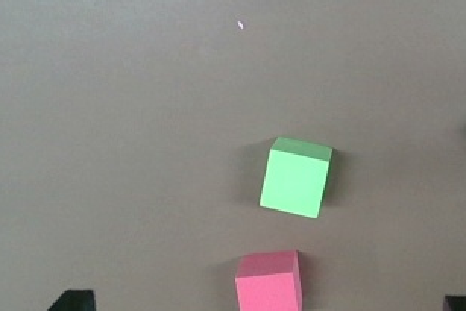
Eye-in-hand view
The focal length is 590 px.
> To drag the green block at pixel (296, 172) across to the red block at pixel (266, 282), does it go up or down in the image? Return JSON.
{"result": "down"}
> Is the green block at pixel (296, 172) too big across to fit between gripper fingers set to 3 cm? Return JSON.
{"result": true}
